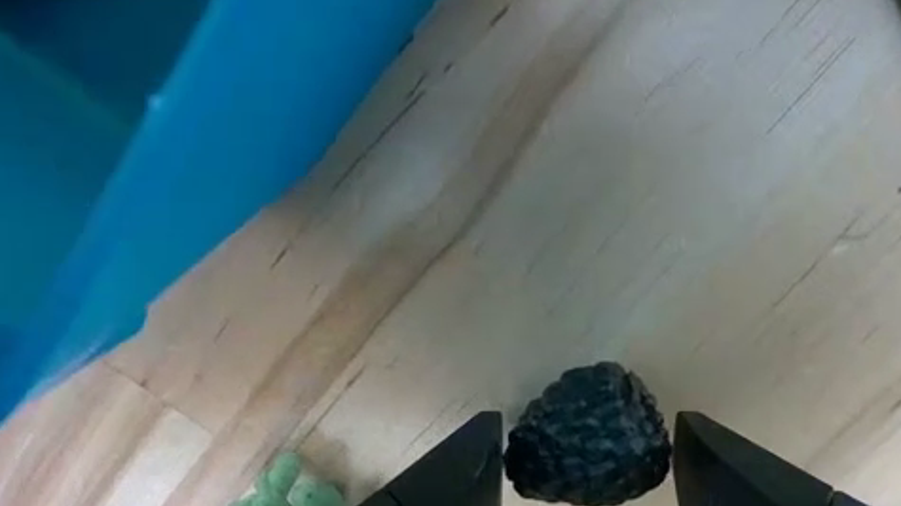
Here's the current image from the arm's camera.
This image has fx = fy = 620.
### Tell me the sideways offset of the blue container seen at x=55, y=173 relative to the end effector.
0.071 m left.

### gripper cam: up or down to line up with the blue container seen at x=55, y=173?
Up.

